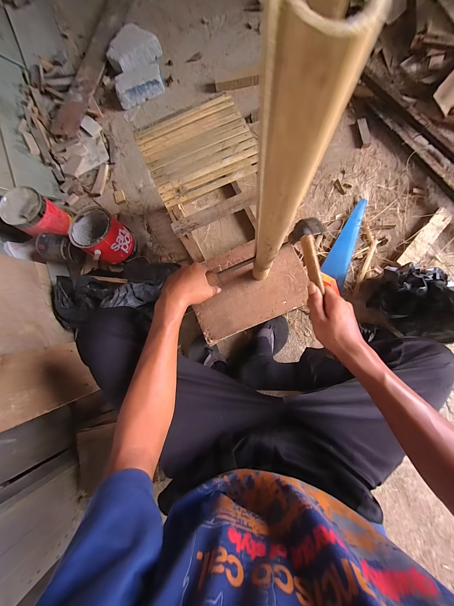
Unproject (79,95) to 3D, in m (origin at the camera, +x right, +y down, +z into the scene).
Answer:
(-0.680, -0.955, 0.992)

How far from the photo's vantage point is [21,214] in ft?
2.479

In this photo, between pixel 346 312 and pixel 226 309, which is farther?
pixel 226 309

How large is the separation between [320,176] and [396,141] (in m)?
0.288

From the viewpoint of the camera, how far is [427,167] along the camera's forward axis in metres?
0.760

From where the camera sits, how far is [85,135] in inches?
38.35

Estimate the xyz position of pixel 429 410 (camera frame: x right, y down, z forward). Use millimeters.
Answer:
(273, 145, 289)

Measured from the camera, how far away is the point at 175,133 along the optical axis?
1.768 feet

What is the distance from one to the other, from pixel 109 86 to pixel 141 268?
95.9cm

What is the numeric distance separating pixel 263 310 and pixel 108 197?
82.2 cm

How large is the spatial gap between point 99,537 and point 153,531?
0.167 feet

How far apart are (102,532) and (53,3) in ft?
7.448

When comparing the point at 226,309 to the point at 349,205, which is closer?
the point at 226,309

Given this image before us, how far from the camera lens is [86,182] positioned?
0.942 metres

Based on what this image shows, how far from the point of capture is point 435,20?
77.8cm

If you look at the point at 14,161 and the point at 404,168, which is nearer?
the point at 404,168

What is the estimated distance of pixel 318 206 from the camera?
79.6 centimetres

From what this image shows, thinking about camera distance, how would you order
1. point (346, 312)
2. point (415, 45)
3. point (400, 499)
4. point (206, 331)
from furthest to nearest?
point (415, 45) → point (400, 499) → point (206, 331) → point (346, 312)

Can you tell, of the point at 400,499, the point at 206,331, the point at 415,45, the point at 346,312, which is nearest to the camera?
the point at 346,312

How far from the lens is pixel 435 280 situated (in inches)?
24.73

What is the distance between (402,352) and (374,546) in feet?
1.207

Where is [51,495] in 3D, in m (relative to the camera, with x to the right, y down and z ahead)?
(-0.517, 0.569, 0.635)

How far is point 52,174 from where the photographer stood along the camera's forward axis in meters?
0.936
